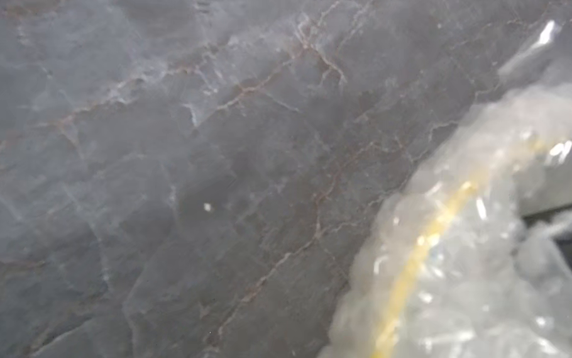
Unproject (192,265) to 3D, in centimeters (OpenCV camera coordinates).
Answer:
(-2.2, 2.1, 10.7)

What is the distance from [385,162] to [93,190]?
0.263ft

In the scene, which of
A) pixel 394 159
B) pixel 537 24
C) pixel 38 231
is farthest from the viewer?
pixel 537 24

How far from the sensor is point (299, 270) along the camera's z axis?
0.115 meters

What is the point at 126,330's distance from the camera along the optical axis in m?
0.099

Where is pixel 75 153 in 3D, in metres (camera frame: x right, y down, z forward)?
(-0.047, -0.005, 0.105)

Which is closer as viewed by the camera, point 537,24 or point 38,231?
point 38,231

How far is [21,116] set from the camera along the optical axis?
0.103 metres

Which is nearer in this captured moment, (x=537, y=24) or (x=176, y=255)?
(x=176, y=255)

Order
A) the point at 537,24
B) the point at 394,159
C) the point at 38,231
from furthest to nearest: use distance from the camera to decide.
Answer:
the point at 537,24 → the point at 394,159 → the point at 38,231

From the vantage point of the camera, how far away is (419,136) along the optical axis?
5.42 inches

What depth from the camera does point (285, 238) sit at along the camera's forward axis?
0.116 meters

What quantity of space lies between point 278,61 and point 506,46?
9.7cm

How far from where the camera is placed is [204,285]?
0.350 ft

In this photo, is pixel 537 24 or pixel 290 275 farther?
pixel 537 24

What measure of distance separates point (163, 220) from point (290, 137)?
0.040 meters

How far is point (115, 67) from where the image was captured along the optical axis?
0.368 feet

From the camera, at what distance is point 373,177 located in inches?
5.06

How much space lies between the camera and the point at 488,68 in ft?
0.510

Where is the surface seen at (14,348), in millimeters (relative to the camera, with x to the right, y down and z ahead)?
(-55, 33, 93)

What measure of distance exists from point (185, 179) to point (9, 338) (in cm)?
4.7

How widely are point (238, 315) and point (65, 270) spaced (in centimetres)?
3.9

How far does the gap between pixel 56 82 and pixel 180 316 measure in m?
0.058
